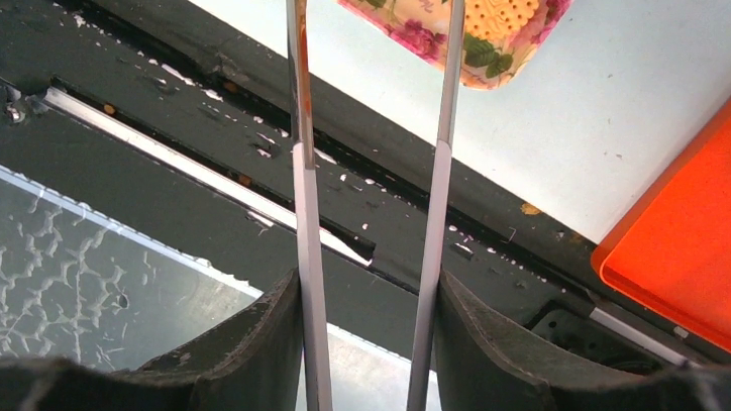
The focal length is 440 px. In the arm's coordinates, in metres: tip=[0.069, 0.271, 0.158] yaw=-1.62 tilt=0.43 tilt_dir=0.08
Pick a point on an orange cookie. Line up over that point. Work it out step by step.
Orange cookie: pixel (500, 7)
Going straight down, the gripper lands at: (385, 152)
Error right in the image ≈ 0.060 m
Error up in the image ≈ 0.085 m
Image right, in the arm's axes = (cos(yaw), sin(yaw)) = (cos(-1.62), sin(-1.62)) = (-0.049, -0.999)
Image up, in the arm's axes = (-sin(yaw), cos(yaw)) = (0.999, -0.049)
Move = error right × image right + error up × image up = 0.060 × (-0.049, -0.999) + 0.085 × (0.999, -0.049) = (0.082, -0.064) m
New position = tip + move = (0.069, 0.271) + (0.082, -0.064) = (0.151, 0.207) m
Distance to move = √(0.082² + (-0.064)²) = 0.104 m
Lined up before moving (within 0.02 m)? 0.104 ≥ 0.02, so no
